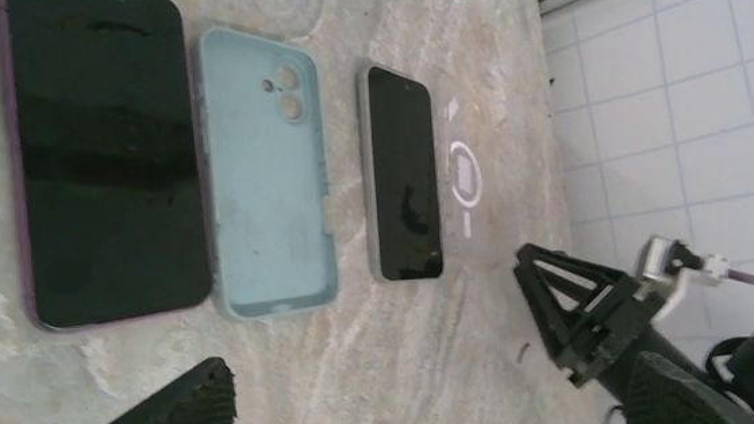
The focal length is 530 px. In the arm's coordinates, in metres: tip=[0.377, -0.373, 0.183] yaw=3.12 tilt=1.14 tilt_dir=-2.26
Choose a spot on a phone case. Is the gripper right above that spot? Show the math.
Phone case: at (277, 268)
Spot straight below the gripper: (57, 381)
Gap right in the picture ≈ 0.093 m
Gap up in the picture ≈ 0.057 m
Picture right, in the arm's axes = (cos(yaw), sin(yaw)) = (cos(3.12), sin(3.12)) = (-1.000, 0.022)
Picture up, in the arm's axes = (-sin(yaw), cos(yaw)) = (-0.022, -1.000)
Move = gap right · picture right + gap up · picture up = 0.093 · (-1.000, 0.022) + 0.057 · (-0.022, -1.000) = (-0.094, -0.055) m
Goal = tip + move = (0.377, -0.373) + (-0.094, -0.055) = (0.283, -0.428) m
Distance to move = √((-0.094)² + (-0.055)²) = 0.109 m
Lined up (within 0.02 m)? 0.109 ≥ 0.02, so no
